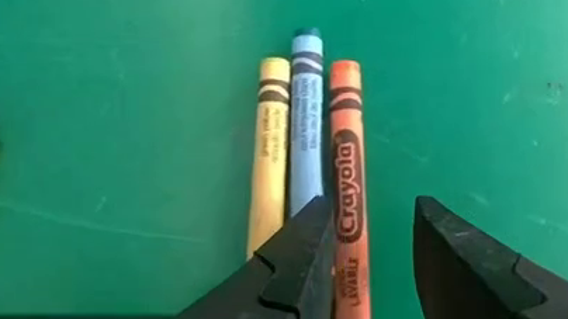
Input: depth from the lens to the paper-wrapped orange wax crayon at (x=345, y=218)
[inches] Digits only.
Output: 4.4
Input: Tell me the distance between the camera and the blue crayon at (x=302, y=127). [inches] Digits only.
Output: 4.7
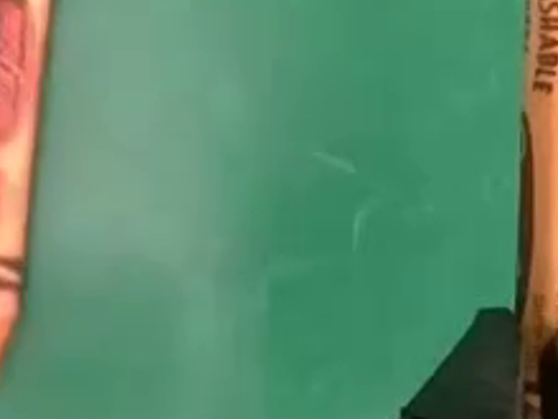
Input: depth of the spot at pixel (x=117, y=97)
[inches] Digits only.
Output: 6.6
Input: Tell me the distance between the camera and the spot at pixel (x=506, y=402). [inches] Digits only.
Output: 3.0
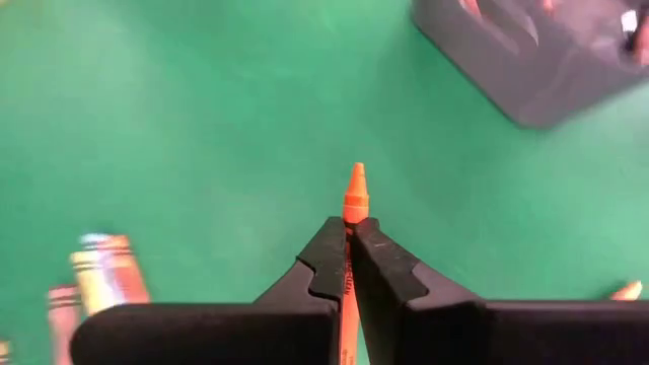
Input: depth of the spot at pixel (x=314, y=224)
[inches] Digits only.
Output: 7.7
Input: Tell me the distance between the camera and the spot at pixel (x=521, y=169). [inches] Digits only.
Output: 7.4
